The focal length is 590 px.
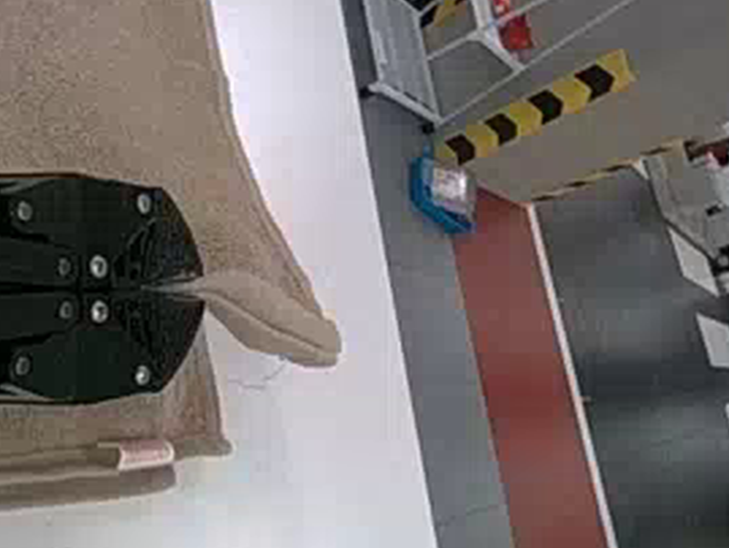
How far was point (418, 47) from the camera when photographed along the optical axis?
2434 millimetres

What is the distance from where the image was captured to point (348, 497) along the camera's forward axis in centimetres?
39.0

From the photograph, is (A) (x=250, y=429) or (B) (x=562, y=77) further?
(B) (x=562, y=77)

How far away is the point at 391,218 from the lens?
6.749 feet

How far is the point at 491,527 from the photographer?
2.00 metres

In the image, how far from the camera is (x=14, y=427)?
245 mm

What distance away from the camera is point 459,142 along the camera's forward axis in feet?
7.72

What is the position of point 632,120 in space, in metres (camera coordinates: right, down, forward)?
(1.062, -0.606, 2.271)

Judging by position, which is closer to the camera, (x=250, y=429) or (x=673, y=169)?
(x=250, y=429)

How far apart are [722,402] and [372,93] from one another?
5.12 metres

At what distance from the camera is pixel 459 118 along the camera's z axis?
2338 millimetres

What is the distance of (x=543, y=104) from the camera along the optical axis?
6.988 ft

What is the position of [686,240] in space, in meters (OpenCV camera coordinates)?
(3.821, -0.402, 6.733)

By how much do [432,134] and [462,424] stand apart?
1166 mm

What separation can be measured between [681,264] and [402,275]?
5121 mm

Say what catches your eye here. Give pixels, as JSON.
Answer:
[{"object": "towel", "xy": [74, 69]}]

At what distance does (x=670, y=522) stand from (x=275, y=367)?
12.471 ft

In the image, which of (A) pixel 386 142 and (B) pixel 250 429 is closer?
(B) pixel 250 429
